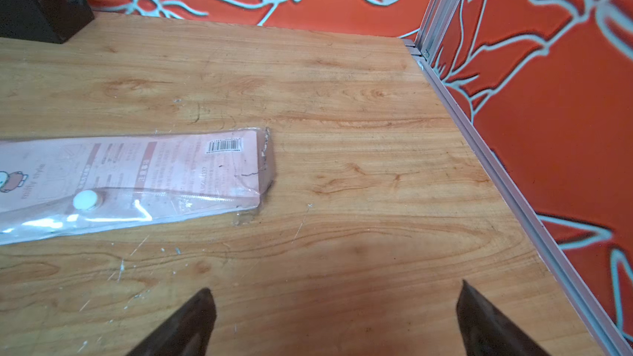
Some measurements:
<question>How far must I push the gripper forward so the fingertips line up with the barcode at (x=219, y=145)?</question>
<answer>13.8 centimeters</answer>
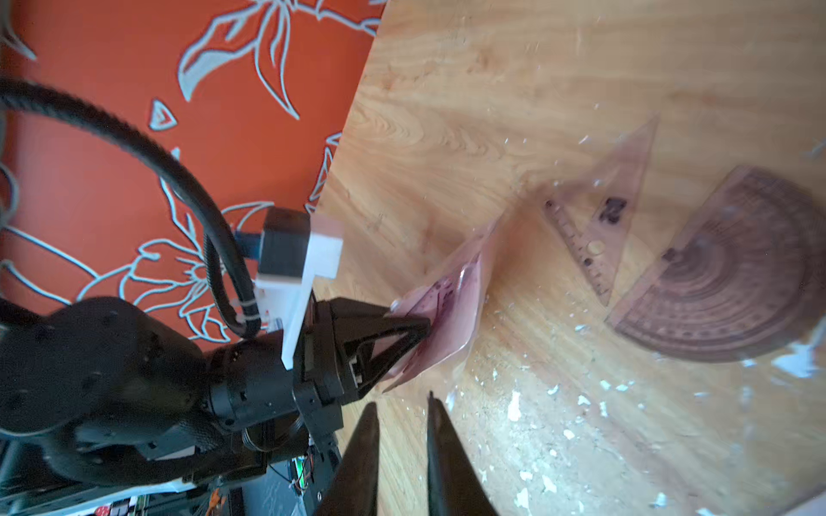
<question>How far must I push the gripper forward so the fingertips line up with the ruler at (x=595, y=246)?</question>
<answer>11.2 centimeters</answer>
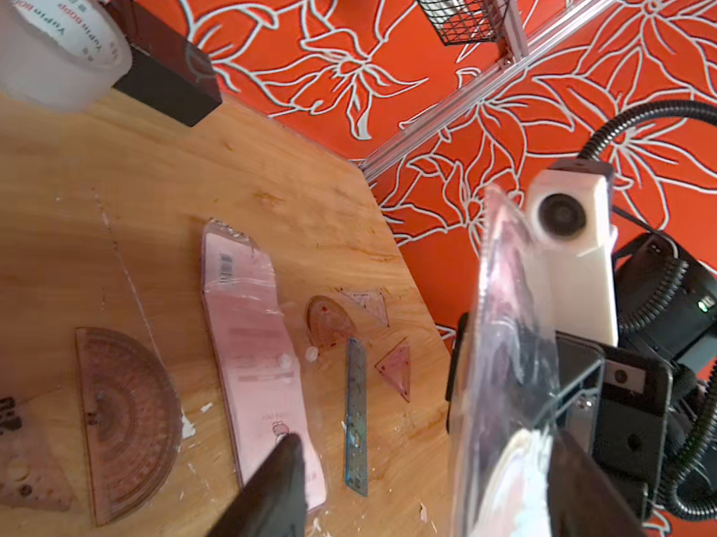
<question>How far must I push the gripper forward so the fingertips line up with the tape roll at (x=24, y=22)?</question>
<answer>24.2 centimeters</answer>
